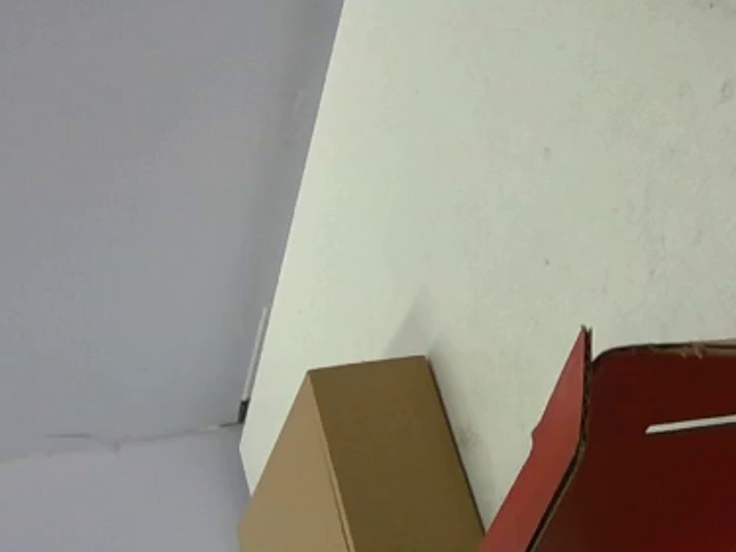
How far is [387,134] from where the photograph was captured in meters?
0.451

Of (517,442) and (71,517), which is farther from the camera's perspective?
(71,517)

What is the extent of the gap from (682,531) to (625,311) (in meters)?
0.126

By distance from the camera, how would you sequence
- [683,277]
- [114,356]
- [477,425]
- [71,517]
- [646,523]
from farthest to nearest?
[71,517] > [114,356] > [477,425] > [683,277] > [646,523]

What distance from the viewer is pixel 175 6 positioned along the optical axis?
1.468 feet

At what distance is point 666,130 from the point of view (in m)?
0.228

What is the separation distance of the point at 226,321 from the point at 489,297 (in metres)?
0.382

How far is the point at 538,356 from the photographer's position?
316mm

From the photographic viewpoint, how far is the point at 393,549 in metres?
0.322

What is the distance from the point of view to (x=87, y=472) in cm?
81.9

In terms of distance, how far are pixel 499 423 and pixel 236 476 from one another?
0.552 meters

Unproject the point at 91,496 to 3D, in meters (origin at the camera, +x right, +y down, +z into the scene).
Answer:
(-0.277, 0.223, 0.804)

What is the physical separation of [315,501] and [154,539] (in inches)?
19.31

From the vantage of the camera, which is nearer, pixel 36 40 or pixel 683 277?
pixel 683 277

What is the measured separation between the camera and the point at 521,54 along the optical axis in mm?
303

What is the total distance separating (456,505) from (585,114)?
178 millimetres

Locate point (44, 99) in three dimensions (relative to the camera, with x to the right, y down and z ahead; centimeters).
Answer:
(-18.2, -10.0, 46.8)

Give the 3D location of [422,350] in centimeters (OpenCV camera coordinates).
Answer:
(3.1, 4.1, 42.2)

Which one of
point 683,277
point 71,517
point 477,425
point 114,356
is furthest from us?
point 71,517

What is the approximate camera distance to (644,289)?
24.6cm

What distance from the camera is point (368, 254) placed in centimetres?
49.4

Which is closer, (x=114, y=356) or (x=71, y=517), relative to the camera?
(x=114, y=356)

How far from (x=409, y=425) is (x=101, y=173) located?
0.284 m
